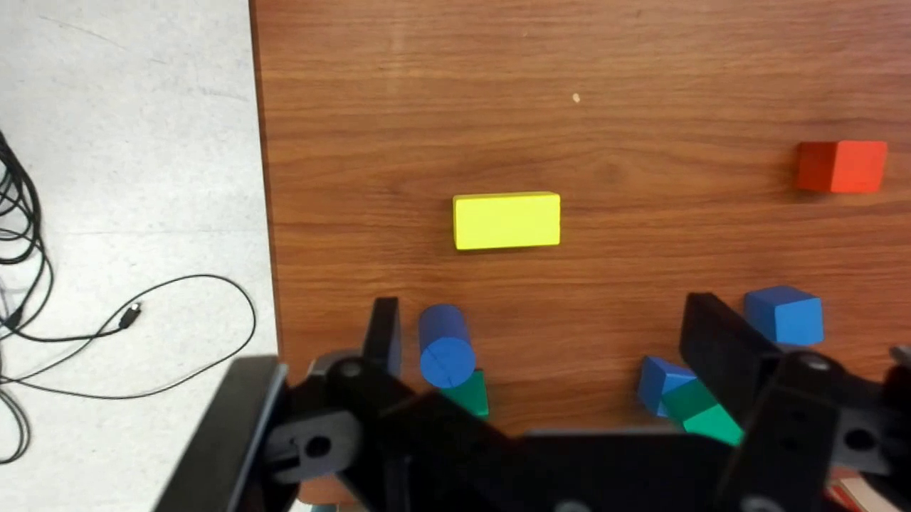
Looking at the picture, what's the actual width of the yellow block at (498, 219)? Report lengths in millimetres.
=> 31 mm
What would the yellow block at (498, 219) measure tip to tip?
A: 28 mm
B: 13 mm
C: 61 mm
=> C: 61 mm
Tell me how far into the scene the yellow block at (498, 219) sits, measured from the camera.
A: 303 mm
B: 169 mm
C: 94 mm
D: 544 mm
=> A: 303 mm
